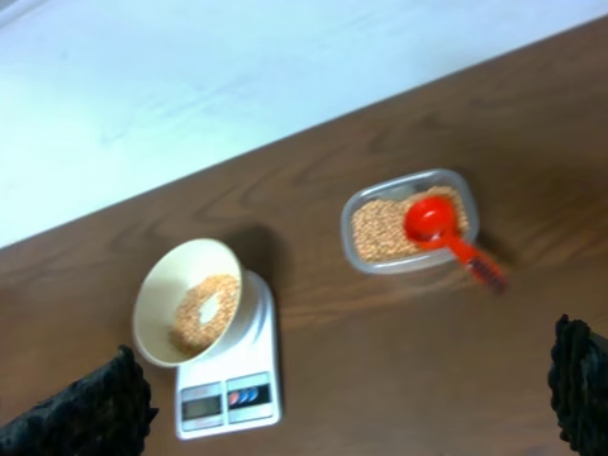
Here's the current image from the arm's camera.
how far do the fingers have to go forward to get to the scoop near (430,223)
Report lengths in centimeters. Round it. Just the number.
39

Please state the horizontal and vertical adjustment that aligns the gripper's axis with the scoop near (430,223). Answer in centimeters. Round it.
right: 11 and down: 14

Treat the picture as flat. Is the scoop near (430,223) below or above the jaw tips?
above

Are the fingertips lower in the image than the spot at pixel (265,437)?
no

